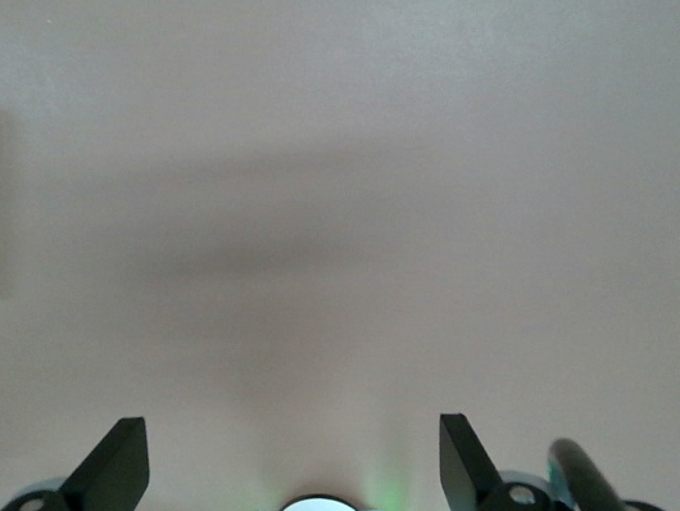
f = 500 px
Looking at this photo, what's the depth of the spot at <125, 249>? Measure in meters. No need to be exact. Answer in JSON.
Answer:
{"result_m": 0.62}
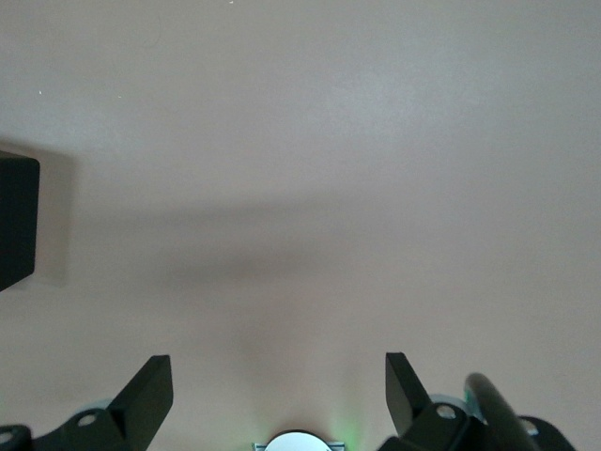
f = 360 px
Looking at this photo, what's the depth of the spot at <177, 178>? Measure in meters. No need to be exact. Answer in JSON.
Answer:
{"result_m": 0.63}
